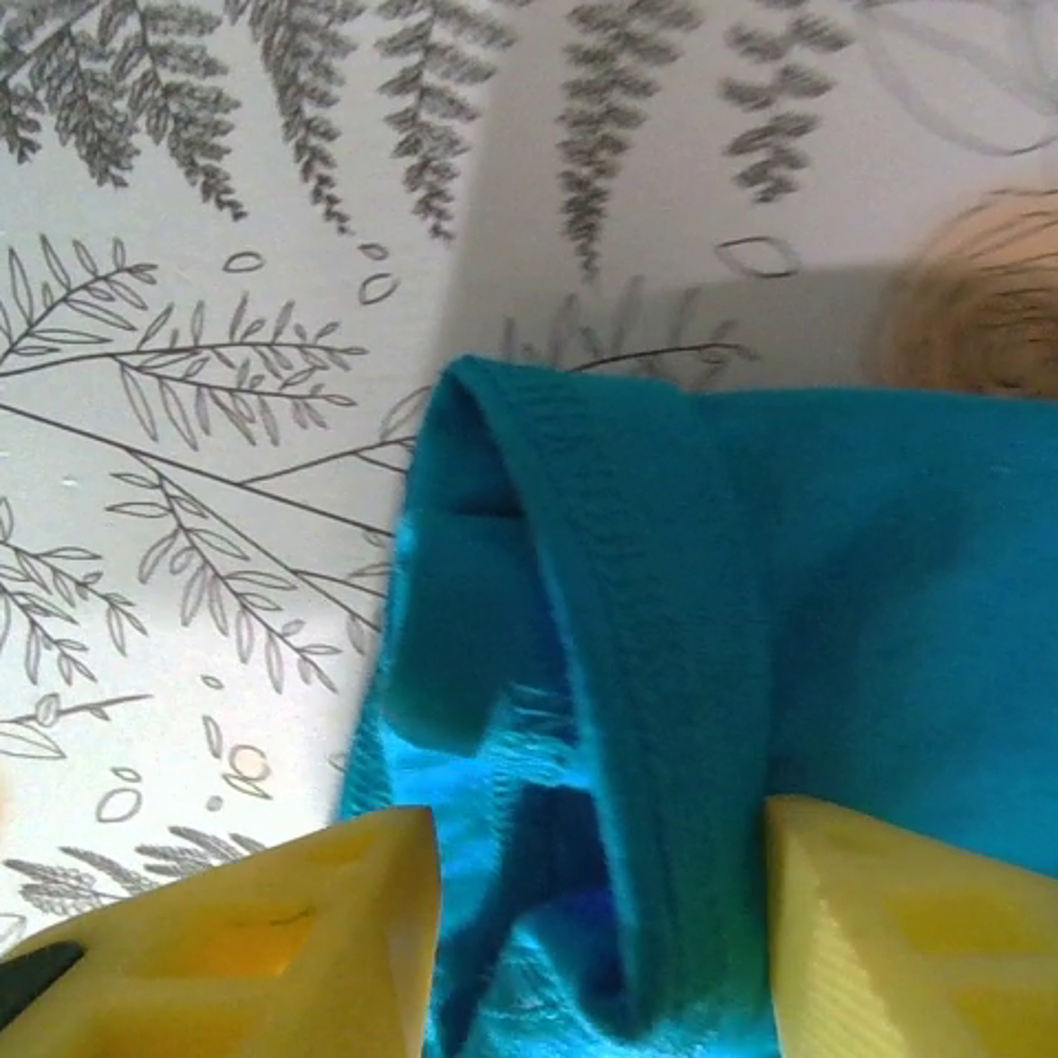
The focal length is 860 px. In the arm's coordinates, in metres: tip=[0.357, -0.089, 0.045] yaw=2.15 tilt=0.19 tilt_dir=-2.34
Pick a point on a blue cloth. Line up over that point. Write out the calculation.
Blue cloth: at (977, 622)
Where the gripper would land: (597, 844)
Offset right in the picture ≈ 0.043 m
Offset up in the picture ≈ 0.021 m
Picture right, in the arm's axes = (cos(yaw), sin(yaw)) = (cos(2.15), sin(2.15)) = (-0.547, 0.837)
Picture up, in the arm's axes = (-sin(yaw), cos(yaw)) = (-0.837, -0.547)
Move = offset right × picture right + offset up × picture up = 0.043 × (-0.547, 0.837) + 0.021 × (-0.837, -0.547) = (-0.041, 0.025) m
Target = tip + move = (0.357, -0.089) + (-0.041, 0.025) = (0.316, -0.064) m
Length of the move = √((-0.041)² + 0.025²) = 0.048 m
Lined up already (within 0.02 m)? 0.048 ≥ 0.02, so no
